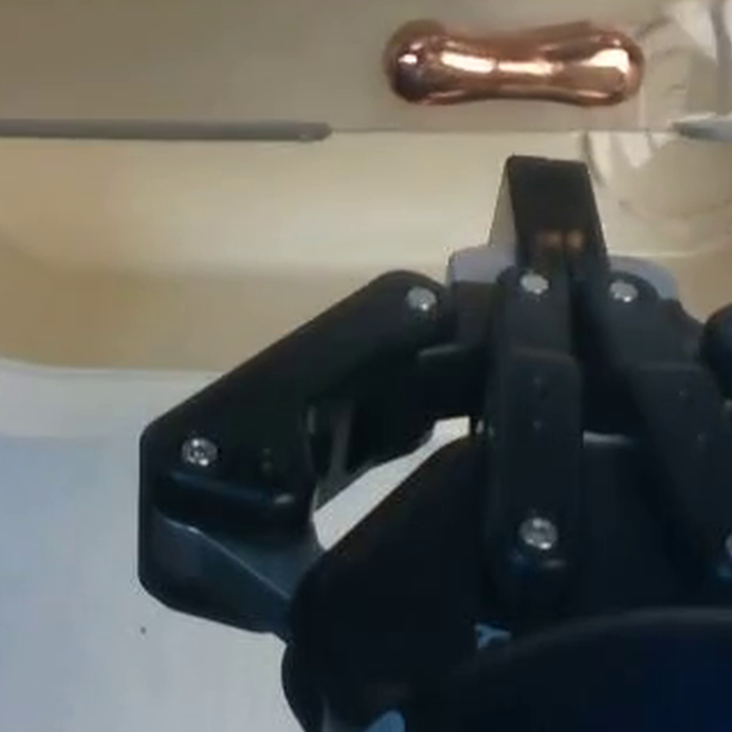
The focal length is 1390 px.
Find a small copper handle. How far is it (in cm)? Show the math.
Position in the image: (573, 62)
Endpoints: (385, 62), (641, 65)
Size in pixels = sqrt((641 - 385)^2 + (65 - 62)^2) = 256 px
Real size: about 4.5 cm
Distance = focal length * real size / size in pixels = 1390 * 4.5 / 256 = 24.4 cm
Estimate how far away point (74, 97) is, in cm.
24.7
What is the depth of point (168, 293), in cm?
49.8
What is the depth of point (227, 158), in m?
0.500
